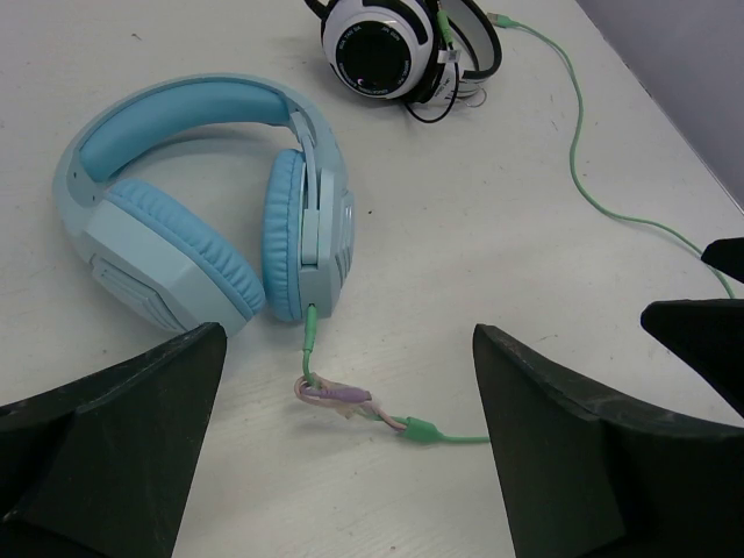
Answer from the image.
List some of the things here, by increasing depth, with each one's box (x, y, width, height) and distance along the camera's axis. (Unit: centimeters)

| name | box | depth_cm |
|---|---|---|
| light blue headphones | [53, 74, 302, 261] | 22.4 |
| green cable | [302, 305, 15, 82] | 27.3 |
| green cable | [393, 416, 98, 28] | 30.9 |
| black and white headphones | [305, 0, 197, 105] | 38.4 |

